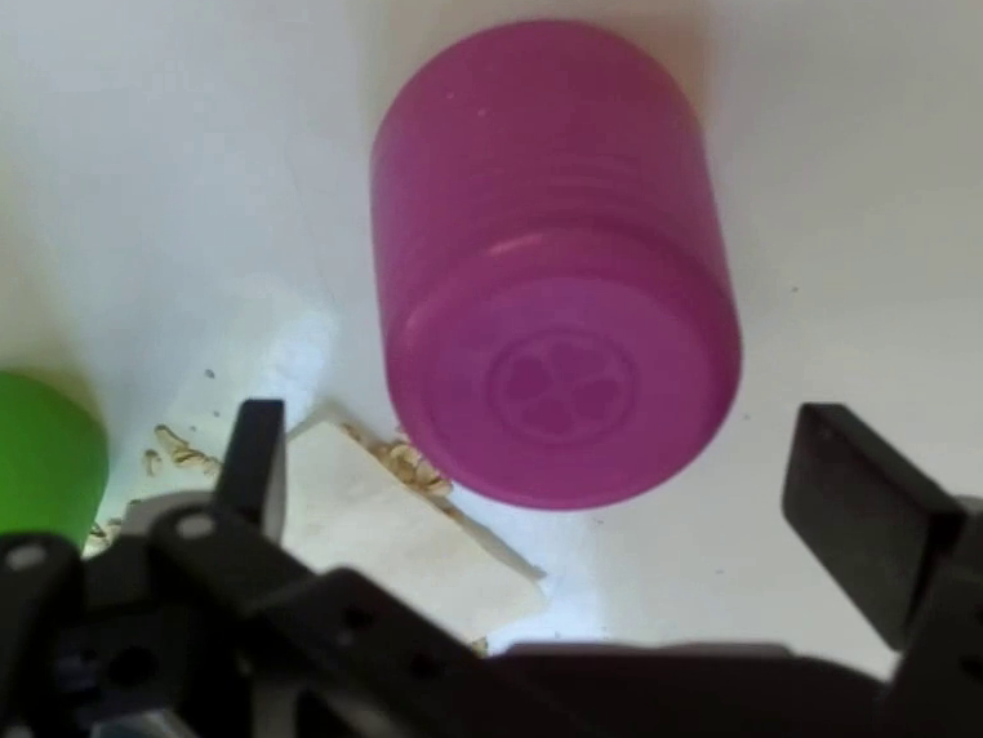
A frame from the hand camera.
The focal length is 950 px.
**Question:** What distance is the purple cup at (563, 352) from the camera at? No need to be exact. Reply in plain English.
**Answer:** Maybe 14 centimeters.

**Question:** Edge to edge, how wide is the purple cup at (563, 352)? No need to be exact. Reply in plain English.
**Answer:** Looks like 6 centimeters.

